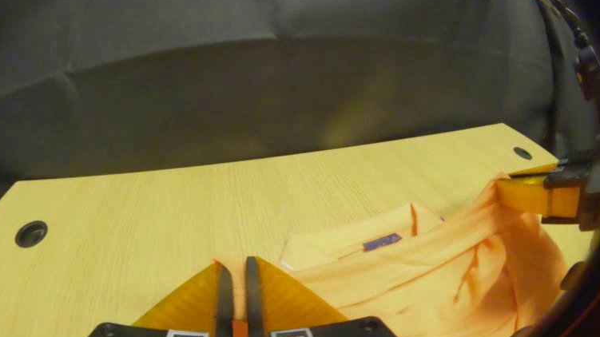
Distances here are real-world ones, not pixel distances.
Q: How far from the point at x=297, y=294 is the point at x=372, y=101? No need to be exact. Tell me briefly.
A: The distance is about 358 mm.
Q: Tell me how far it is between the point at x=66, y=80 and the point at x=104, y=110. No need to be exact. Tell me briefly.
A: Roughly 86 mm in a straight line.
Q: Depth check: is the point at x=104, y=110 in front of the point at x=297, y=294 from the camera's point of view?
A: No.
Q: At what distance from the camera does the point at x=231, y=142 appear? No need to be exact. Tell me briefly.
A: The camera is 364 mm from the point at x=231, y=142.
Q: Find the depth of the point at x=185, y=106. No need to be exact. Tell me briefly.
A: That's 314 mm.
